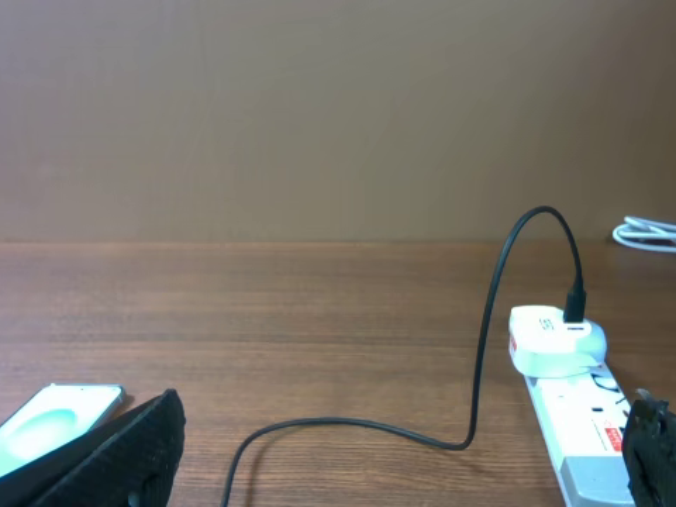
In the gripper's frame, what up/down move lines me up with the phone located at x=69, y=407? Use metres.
down: 0.178
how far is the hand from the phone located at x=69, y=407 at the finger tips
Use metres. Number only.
0.364
